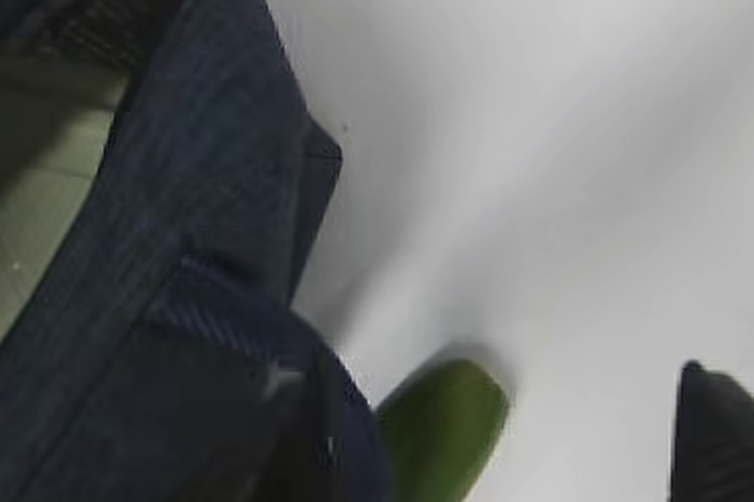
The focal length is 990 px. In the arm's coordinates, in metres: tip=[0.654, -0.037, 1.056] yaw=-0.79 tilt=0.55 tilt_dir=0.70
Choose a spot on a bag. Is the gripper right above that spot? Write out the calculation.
Bag: pixel (66, 131)
Going straight down, the gripper lands at: (456, 388)
Error right in the image ≈ -0.123 m
Error up in the image ≈ 0.083 m
Image right, in the arm's axes = (cos(yaw), sin(yaw)) = (cos(-0.79), sin(-0.79)) = (0.704, -0.710)
Image up, in the arm's axes = (-sin(yaw), cos(yaw)) = (0.710, 0.704)
Move = error right * image right + error up * image up = -0.123 * (0.704, -0.710) + 0.083 * (0.710, 0.704) = (-0.028, 0.146) m
Goal = tip + move = (0.654, -0.037) + (-0.028, 0.146) = (0.626, 0.109) m
Distance to move = sqrt((-0.028)^2 + 0.146^2) = 0.149 m
Lined up (within 0.02 m)? 0.149 >= 0.02, so no
